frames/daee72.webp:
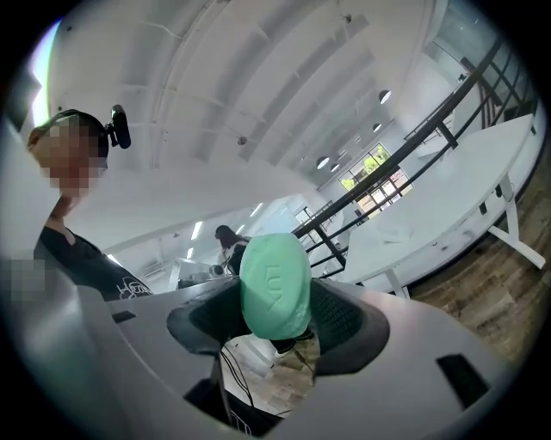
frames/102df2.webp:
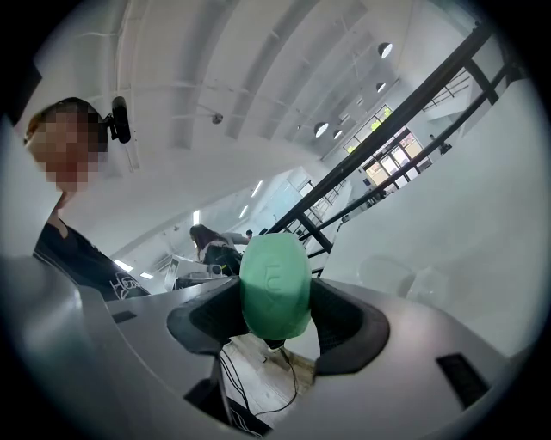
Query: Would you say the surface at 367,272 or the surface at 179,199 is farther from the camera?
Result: surface at 179,199
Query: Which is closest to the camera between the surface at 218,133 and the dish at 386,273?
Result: dish at 386,273
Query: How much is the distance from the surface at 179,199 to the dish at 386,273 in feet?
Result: 9.4
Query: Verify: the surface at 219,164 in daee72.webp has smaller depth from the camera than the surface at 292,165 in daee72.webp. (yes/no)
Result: yes
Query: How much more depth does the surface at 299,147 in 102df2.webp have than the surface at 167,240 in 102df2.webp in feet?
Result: 4.9
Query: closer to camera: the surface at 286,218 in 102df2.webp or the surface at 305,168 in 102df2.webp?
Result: surface at 286,218 in 102df2.webp
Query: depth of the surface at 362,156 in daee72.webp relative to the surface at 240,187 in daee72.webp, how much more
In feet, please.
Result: 9.5
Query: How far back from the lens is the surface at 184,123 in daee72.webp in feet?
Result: 6.1
